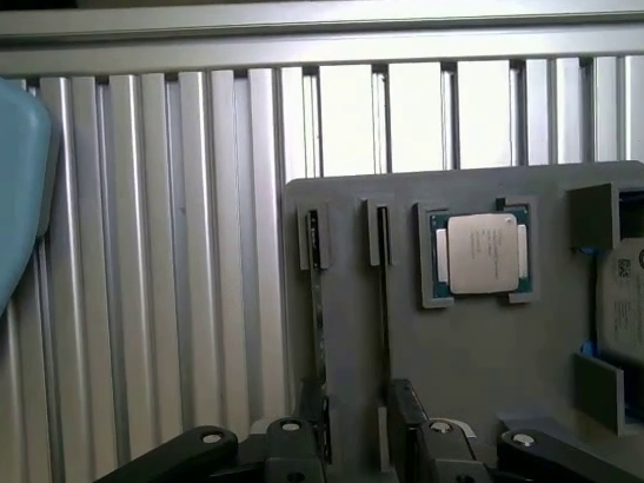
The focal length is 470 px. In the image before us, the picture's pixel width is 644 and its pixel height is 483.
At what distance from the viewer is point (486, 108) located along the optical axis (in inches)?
10.68

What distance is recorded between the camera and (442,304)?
0.828 feet

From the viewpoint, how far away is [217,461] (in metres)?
0.094

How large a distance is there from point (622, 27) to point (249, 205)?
0.790 ft

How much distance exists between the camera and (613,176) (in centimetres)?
26.5

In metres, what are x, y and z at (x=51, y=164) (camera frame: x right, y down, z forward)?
(-0.145, -0.041, 0.246)

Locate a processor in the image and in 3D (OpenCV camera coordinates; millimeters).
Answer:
[482,256], at (86, 8, 249)

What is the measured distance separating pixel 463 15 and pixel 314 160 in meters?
0.119

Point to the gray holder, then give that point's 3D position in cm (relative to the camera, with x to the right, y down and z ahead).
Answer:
(472, 371), at (8.6, 7.5, 26.3)

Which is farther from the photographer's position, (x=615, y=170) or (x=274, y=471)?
(x=615, y=170)

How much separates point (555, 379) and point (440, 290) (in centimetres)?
8.8

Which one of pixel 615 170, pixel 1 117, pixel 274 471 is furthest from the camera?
pixel 615 170

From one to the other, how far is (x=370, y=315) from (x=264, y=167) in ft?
0.343

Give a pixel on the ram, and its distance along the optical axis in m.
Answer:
(384, 315), 0.247 m

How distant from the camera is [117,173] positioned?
27.0 cm

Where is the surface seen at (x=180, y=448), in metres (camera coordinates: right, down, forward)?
(-0.030, 0.043, 0.094)

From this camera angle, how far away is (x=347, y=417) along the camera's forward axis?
26.2 centimetres

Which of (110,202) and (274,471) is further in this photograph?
(110,202)

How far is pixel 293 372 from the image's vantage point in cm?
26.9

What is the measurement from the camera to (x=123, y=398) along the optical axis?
27.1 cm
